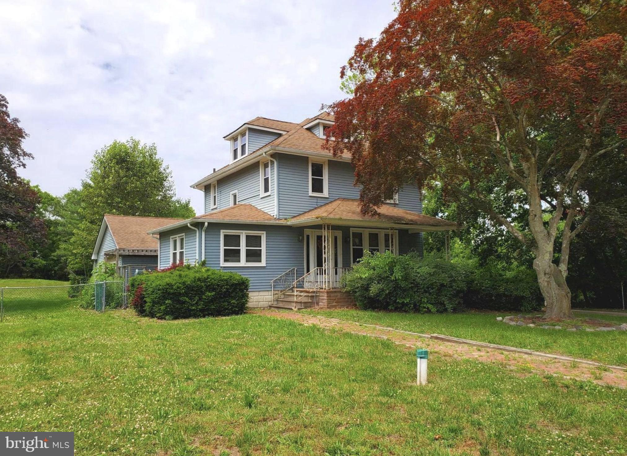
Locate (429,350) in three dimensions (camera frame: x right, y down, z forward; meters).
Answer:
(2.23, 2.36, 7.98)

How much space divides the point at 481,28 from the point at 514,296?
9.90 meters

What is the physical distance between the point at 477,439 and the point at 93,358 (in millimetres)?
6368

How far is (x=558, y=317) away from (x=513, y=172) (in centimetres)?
446

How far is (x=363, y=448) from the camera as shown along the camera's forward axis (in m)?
3.64

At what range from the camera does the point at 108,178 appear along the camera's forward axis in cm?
3731

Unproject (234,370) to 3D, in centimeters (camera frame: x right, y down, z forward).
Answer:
(-119, 216, 626)

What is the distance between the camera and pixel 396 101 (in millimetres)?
11867

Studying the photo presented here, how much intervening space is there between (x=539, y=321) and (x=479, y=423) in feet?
29.6

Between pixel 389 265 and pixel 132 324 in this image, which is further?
pixel 389 265

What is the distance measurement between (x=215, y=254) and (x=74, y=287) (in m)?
11.3

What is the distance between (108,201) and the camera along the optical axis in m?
37.0

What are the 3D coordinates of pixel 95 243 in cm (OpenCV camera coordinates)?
(-1577, 116, 3003)

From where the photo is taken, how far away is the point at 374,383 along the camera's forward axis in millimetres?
5652

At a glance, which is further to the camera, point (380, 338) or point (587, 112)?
point (587, 112)

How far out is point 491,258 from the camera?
21.3 meters

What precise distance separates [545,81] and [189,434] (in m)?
10.8

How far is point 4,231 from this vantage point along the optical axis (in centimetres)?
1814

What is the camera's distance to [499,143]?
13234 millimetres

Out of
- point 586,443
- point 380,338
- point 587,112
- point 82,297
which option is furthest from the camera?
point 82,297

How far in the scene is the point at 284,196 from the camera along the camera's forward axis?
1783cm

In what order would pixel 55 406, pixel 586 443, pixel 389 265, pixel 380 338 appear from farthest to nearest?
pixel 389 265, pixel 380 338, pixel 55 406, pixel 586 443
